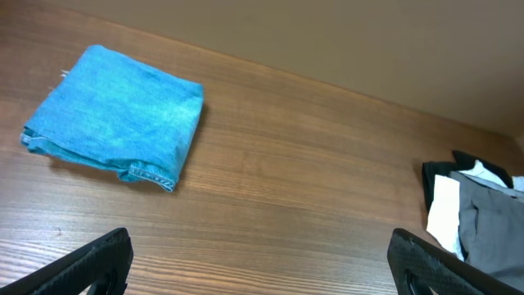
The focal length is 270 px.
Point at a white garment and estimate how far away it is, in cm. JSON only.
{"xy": [443, 217], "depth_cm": 59.0}
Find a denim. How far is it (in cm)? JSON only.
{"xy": [113, 122], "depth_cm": 43.5}
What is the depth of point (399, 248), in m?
0.089
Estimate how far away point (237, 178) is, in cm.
50.8
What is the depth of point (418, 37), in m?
0.600
